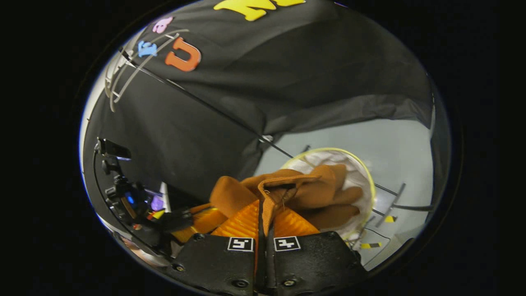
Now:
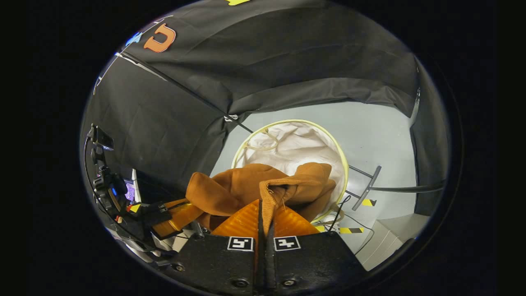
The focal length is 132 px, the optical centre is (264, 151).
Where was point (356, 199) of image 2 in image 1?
[380, 216]
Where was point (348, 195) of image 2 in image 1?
[374, 213]
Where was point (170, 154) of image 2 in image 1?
[204, 170]
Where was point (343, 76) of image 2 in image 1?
[369, 93]
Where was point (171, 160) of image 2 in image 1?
[204, 176]
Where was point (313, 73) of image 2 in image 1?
[342, 93]
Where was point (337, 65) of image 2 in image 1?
[362, 82]
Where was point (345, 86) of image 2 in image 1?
[372, 103]
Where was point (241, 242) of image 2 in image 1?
on the gripper
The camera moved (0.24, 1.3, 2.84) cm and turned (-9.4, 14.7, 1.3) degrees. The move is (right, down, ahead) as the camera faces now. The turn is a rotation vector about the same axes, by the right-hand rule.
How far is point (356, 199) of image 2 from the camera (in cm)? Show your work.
In image 1: (380, 216)
Lens distortion: too large to triangulate
Estimated depth ≈ 54.9 cm
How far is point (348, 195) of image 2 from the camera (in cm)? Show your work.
In image 1: (374, 213)
Lens distortion: too large to triangulate
Estimated depth ≈ 58.1 cm
